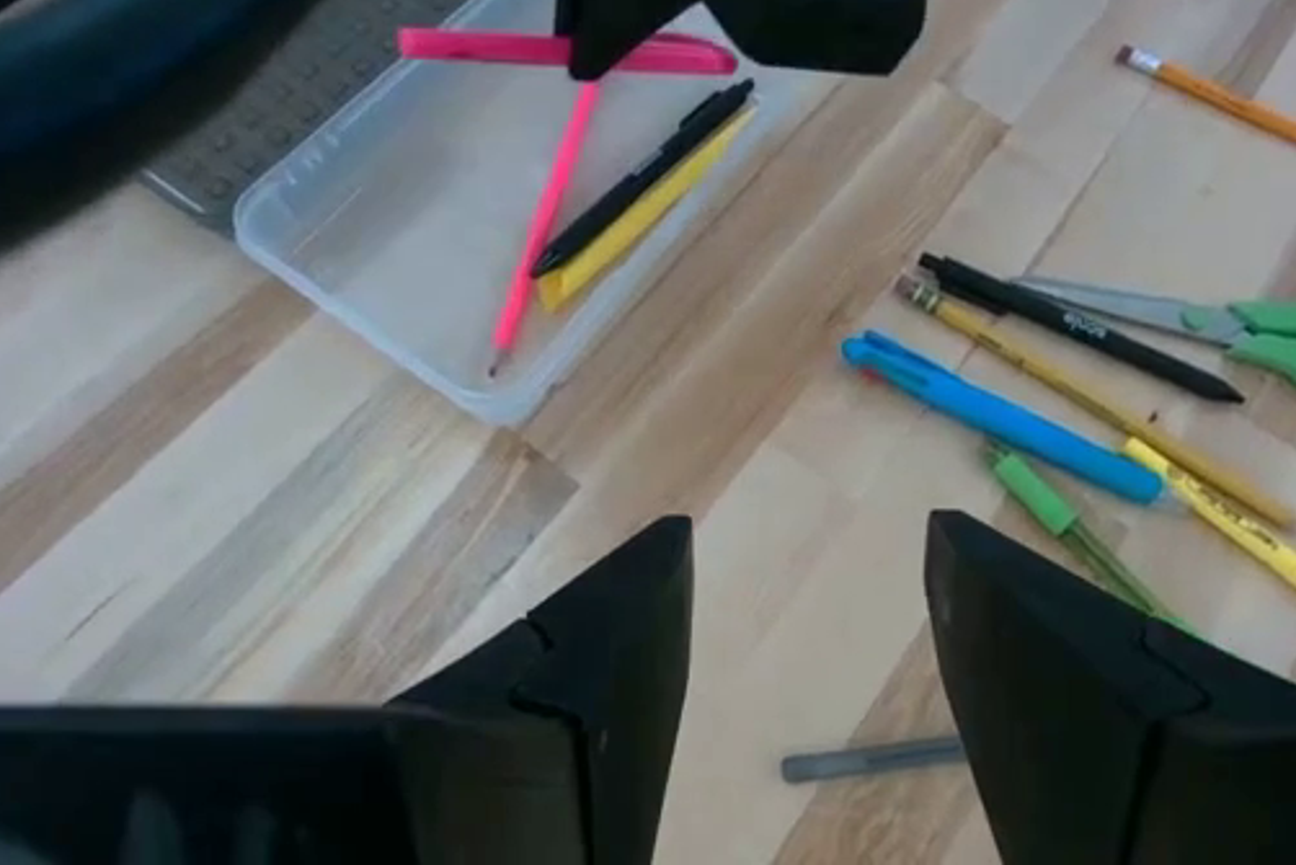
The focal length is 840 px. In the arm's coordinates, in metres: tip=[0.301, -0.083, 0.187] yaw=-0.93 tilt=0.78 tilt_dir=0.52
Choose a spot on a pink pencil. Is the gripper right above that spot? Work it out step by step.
Pink pencil: at (574, 130)
Spot straight below the gripper: (700, 698)
Gap right in the picture ≈ -0.061 m
Gap up in the picture ≈ 0.230 m
Picture right, in the arm's axes = (cos(yaw), sin(yaw)) = (cos(-0.93), sin(-0.93)) = (0.598, -0.802)
Picture up, in the arm's axes = (-sin(yaw), cos(yaw)) = (0.802, 0.598)
Move = gap right · picture right + gap up · picture up = -0.061 · (0.598, -0.802) + 0.230 · (0.802, 0.598) = (0.148, 0.186) m
Target = tip + move = (0.301, -0.083) + (0.148, 0.186) = (0.449, 0.103) m
Length of the move = √(0.148² + 0.186²) = 0.238 m
Lined up (within 0.02 m)? 0.238 ≥ 0.02, so no
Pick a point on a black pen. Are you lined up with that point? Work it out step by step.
Black pen: at (718, 107)
Spot straight below the gripper: (700, 698)
Gap right in the picture ≈ 0.001 m
Gap up in the picture ≈ 0.250 m
Picture right, in the arm's axes = (cos(yaw), sin(yaw)) = (cos(-0.93), sin(-0.93)) = (0.598, -0.802)
Picture up, in the arm's axes = (-sin(yaw), cos(yaw)) = (0.802, 0.598)
Move = gap right · picture right + gap up · picture up = 0.001 · (0.598, -0.802) + 0.250 · (0.802, 0.598) = (0.201, 0.149) m
Target = tip + move = (0.301, -0.083) + (0.201, 0.149) = (0.502, 0.066) m
Length of the move = √(0.201² + 0.149²) = 0.250 m
Lined up (within 0.02 m)? 0.250 ≥ 0.02, so no
